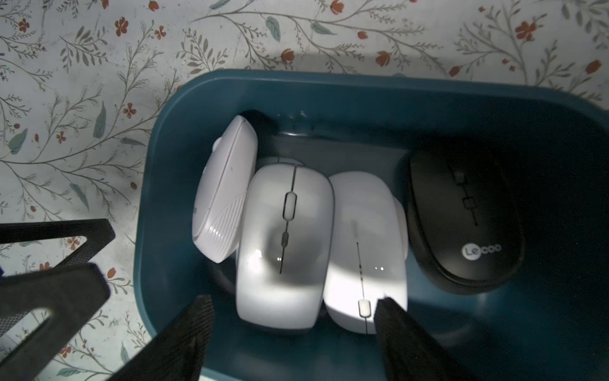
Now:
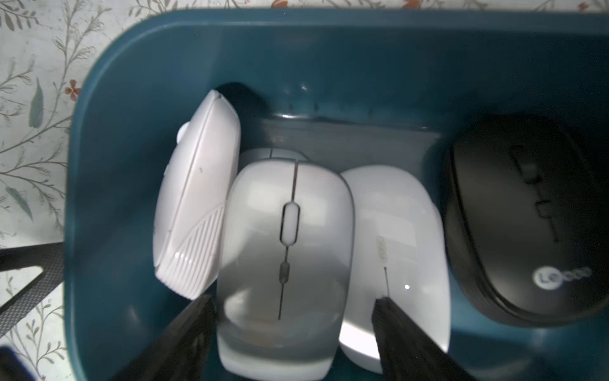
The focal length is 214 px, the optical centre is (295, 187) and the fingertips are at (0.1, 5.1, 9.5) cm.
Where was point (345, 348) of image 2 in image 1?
[328, 307]
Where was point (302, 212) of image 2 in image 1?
[298, 199]
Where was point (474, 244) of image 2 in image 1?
[422, 229]
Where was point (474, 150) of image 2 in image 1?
[424, 161]
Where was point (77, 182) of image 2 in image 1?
[149, 176]
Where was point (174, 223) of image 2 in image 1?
[212, 203]
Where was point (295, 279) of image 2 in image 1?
[292, 244]
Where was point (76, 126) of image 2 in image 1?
[153, 139]
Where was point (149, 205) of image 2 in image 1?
[190, 195]
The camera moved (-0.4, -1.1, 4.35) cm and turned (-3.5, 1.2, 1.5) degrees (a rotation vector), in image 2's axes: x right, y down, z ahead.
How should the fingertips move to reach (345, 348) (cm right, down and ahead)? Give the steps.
In image 1: (328, 307)
Lens distortion: small
Corrected for the turn = (328, 307) rotated by (3.5, -1.2, -1.5) degrees = (325, 289)
Disparity in y = 289 - 348 = -59 px
Pixels from centre = 289 - 187 = 102 px
Depth = (focal length · move down - pixels from centre · move ahead) / disparity = (214 · (-1.1) - 102 · 4.35) / (-59) = (-235.4 - 443.7) / (-59) = -679.1 / (-59) = 11.5 cm
Right of the camera ≈ 2.7 cm
Down from the camera ≈ 8.1 cm
From the fingertips = (right, down, depth) - fingertips = (2.7, 8.1, 11.5) - (0.1, 5.1, 9.5) = (2.6, 3.0, 2.0) cm
Between the fingers? no
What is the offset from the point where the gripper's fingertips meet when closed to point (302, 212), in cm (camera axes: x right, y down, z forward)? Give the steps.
In image 1: (298, 199)
Lens distortion: small
Corrected for the turn = (298, 199) rotated by (3.5, -1.2, -1.5) degrees = (294, 186)
Disparity in y = 186 - 212 = -26 px
Pixels from centre = 186 - 187 = -1 px
Depth = (focal length · move down - pixels from centre · move ahead) / disparity = (214 · (-1.1) - (-1) · 4.35) / (-26) = (-235.4 - (-4.35)) / (-26) = -231.05 / (-26) = 8.9 cm
Right of the camera = (x - centre x) · depth / focal length = (302 - 295) · 8.9 / 214 = 0.3 cm
Down from the camera = (y - centre y) · depth / focal length = (212 - 187) · 8.9 / 214 = 1.0 cm
From the fingertips = (right, down, depth) - fingertips = (0.3, 1.0, 8.9) - (0.1, 5.1, 9.5) = (0.2, -4.1, -0.6) cm
Between the fingers? no
